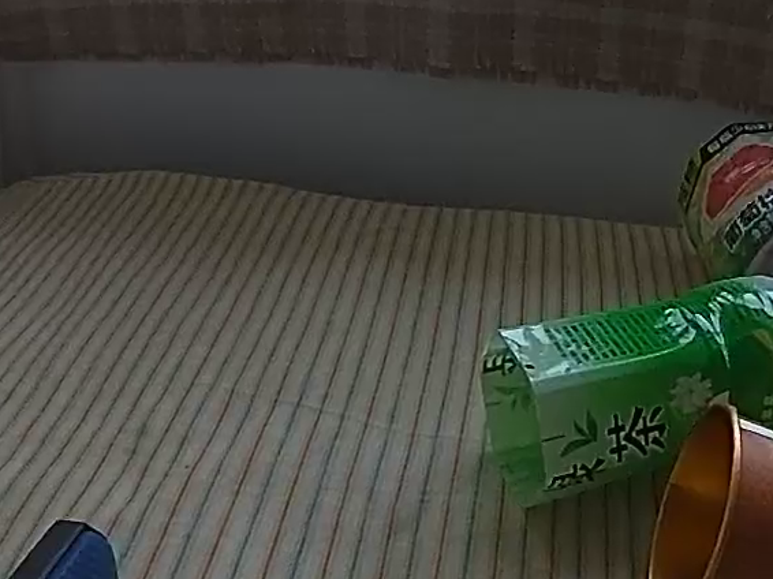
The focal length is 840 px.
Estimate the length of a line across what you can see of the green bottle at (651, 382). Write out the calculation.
True size ≈ 5.5 cm
Edges: (631, 307), (672, 459)
Size in pixels = √((672 - 631)² + (459 - 307)²) = 157 px
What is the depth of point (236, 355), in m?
0.35
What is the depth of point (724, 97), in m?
0.47
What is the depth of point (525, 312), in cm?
38.9
